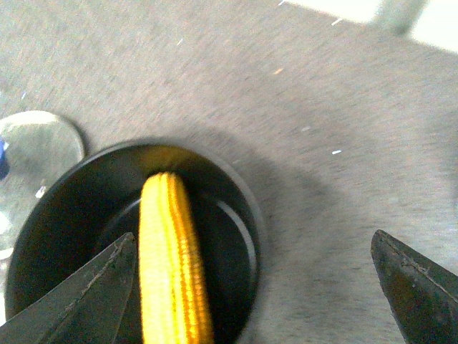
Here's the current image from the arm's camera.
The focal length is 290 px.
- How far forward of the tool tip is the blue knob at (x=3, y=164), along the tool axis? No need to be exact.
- Close to 17 centimeters.
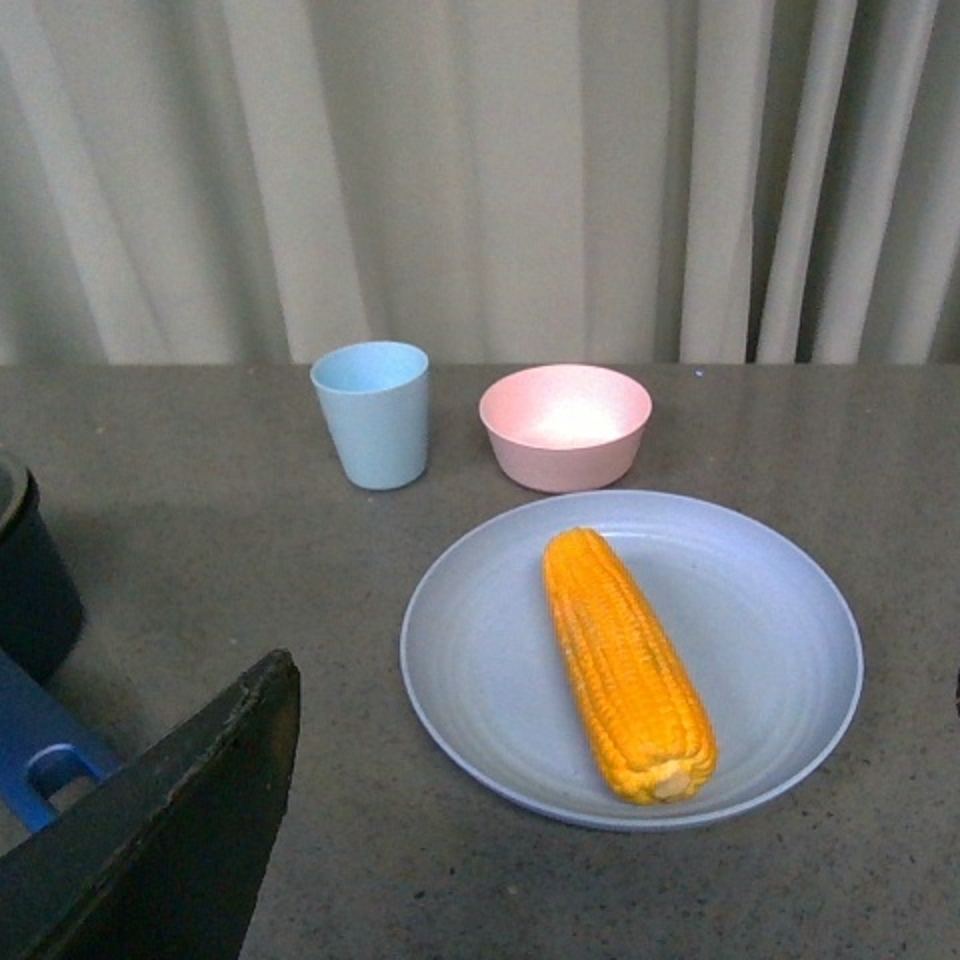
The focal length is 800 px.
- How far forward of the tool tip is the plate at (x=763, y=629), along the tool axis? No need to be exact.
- Close to 26 centimeters.
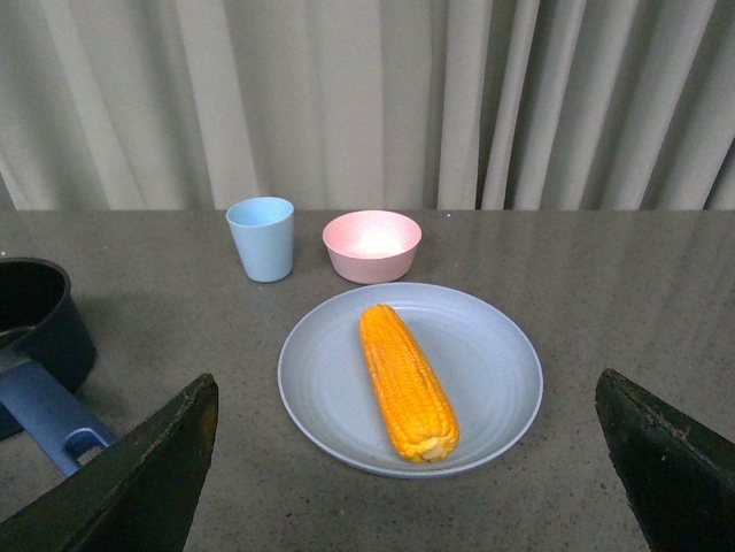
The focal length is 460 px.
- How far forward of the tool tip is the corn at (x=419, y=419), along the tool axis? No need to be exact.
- Close to 16 centimeters.
